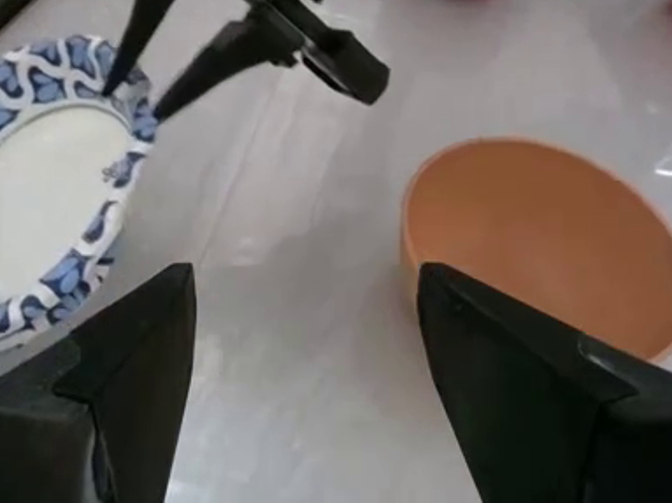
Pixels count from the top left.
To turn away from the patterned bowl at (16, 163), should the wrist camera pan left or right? right
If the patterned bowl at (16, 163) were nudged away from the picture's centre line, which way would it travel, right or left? left
